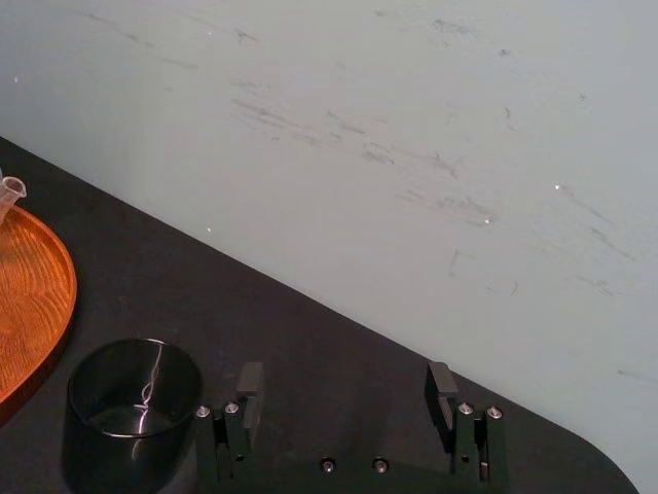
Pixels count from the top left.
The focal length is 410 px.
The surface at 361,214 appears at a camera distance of 17in.
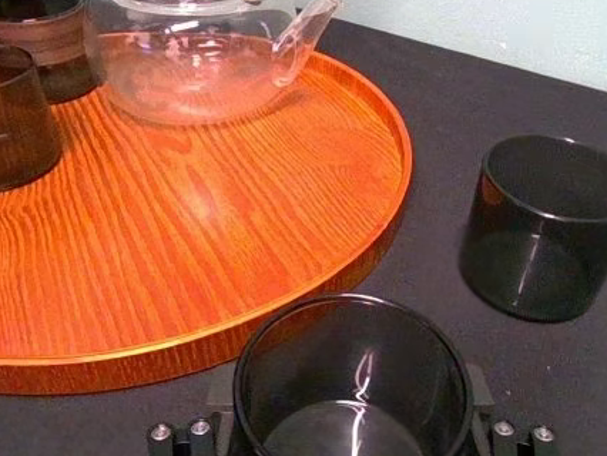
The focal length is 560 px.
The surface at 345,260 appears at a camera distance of 10in.
